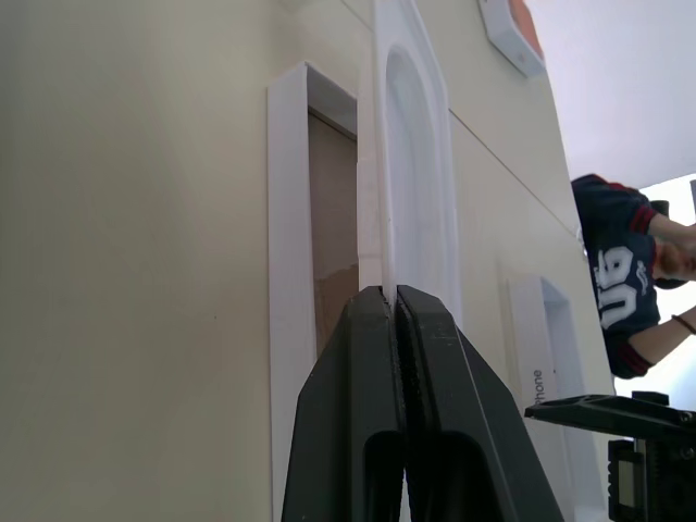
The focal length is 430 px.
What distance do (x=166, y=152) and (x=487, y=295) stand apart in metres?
0.252

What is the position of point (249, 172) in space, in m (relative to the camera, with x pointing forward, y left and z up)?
(0.160, 0.036, 0.034)

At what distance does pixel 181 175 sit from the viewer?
13.7 centimetres

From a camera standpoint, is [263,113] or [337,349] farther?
[263,113]

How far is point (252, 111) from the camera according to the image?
0.168m

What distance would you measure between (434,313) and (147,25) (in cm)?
13.4

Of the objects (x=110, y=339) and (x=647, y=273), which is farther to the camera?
(x=647, y=273)

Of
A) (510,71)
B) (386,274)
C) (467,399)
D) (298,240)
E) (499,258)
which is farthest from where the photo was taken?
(510,71)

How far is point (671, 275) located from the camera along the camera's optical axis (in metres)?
1.001

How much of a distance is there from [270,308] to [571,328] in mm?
325

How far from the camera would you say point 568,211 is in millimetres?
697

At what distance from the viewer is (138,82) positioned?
0.132 m

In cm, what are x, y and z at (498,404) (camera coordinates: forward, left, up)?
(6.4, -2.2, -2.1)

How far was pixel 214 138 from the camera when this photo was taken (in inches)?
5.93

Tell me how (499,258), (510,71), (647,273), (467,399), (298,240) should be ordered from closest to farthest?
(467,399) < (298,240) < (499,258) < (510,71) < (647,273)

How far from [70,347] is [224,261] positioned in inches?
2.06

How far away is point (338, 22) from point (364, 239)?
185 mm

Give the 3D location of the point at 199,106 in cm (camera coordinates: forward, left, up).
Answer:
(14.8, 5.1, 5.4)

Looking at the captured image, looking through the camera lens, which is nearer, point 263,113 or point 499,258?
point 263,113

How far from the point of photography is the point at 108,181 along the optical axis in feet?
0.387

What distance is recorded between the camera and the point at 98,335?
10.7 cm

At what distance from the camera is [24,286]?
0.097 m

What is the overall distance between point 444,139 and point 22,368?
163 mm
